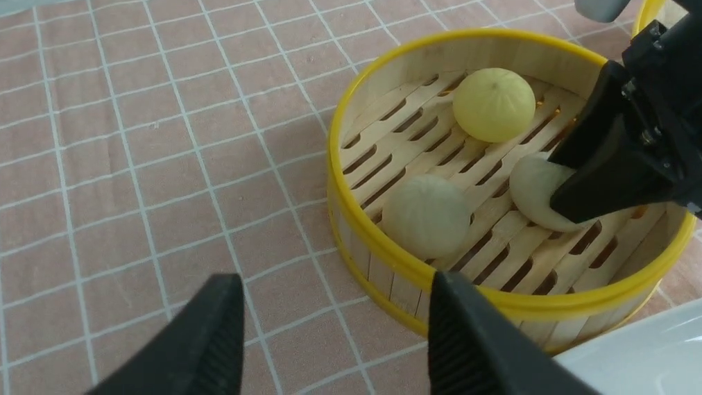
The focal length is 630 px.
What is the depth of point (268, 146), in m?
0.476
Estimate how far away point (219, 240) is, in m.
0.422
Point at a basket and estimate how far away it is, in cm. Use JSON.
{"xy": [579, 278], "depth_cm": 37.5}
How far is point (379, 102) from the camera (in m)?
0.463
